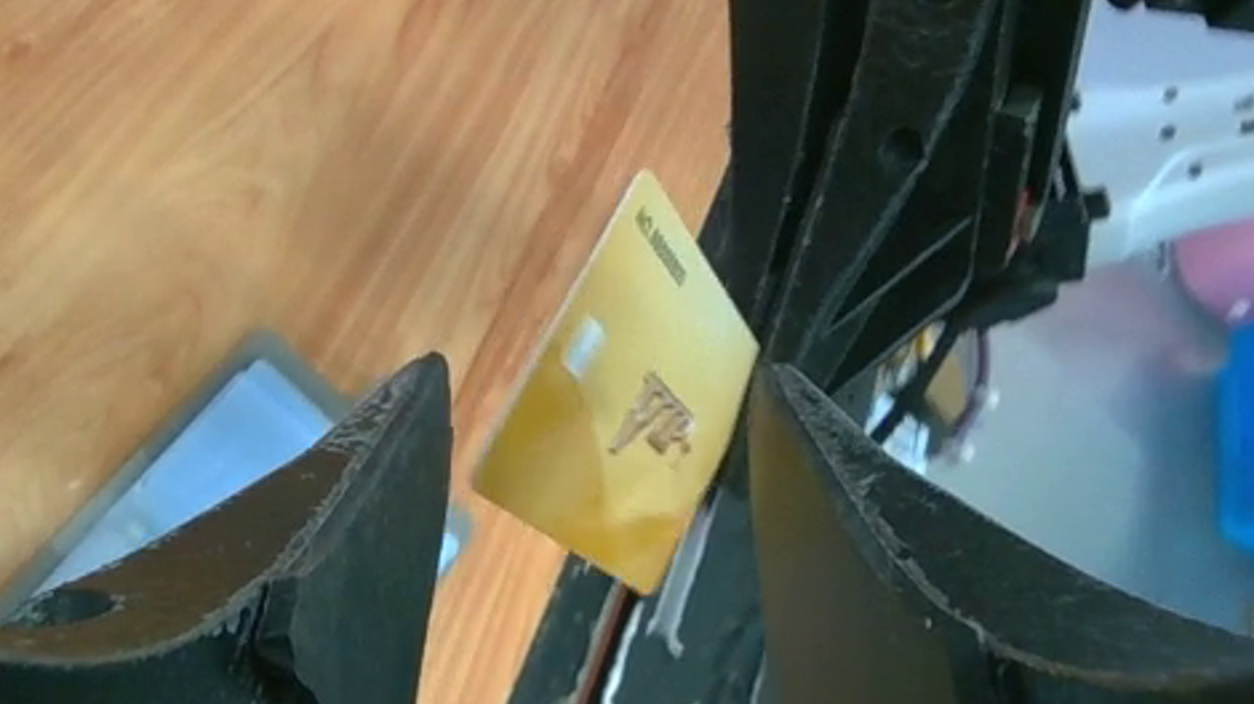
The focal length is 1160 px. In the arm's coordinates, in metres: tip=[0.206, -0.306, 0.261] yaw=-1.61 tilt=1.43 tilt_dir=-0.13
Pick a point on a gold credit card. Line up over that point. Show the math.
Gold credit card: at (609, 446)
Where the gripper would land: (504, 438)
Error right in the image ≈ 0.026 m
Error up in the image ≈ 0.007 m
Image right, in the arm's axes = (cos(yaw), sin(yaw)) = (cos(-1.61), sin(-1.61)) = (-0.039, -0.999)
Image up, in the arm's axes = (-sin(yaw), cos(yaw)) = (0.999, -0.039)
Move = error right · image right + error up · image up = 0.026 · (-0.039, -0.999) + 0.007 · (0.999, -0.039) = (0.006, -0.026) m
Target = tip + move = (0.206, -0.306) + (0.006, -0.026) = (0.212, -0.332) m
Distance to move = √(0.006² + (-0.026)²) = 0.027 m
Already lined up (within 0.02 m)? 0.027 ≥ 0.02, so no
